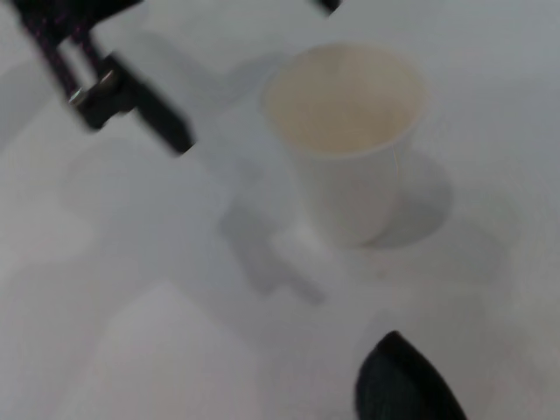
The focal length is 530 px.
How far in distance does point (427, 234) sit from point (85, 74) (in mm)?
281

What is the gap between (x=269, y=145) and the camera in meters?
0.340

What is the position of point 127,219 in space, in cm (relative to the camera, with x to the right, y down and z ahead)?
(-9.5, 0.5, 32.0)

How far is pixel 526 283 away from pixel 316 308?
0.343 ft

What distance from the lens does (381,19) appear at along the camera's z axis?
0.398 meters

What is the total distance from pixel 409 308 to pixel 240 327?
0.085 m

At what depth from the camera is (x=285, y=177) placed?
0.323 metres

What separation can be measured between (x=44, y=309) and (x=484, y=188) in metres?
0.252

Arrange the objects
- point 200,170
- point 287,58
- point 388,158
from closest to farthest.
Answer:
point 388,158 → point 200,170 → point 287,58

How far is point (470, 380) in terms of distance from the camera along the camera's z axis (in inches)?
9.49

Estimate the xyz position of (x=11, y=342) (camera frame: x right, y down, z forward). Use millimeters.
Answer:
(-144, 69, 281)

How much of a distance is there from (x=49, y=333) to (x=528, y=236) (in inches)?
10.09

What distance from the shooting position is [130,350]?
0.270 m

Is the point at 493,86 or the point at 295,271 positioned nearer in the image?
the point at 295,271

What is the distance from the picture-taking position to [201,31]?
0.419 meters

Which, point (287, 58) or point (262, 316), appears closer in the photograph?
point (262, 316)

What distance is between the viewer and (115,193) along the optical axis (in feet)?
1.091

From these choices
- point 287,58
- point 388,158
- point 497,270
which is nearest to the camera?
point 388,158

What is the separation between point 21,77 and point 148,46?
0.100m

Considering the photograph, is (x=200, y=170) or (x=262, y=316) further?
(x=200, y=170)

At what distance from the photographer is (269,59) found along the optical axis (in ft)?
1.278

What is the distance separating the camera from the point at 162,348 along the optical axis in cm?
26.8

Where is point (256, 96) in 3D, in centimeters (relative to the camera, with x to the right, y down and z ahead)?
(-2.0, -8.0, 36.8)
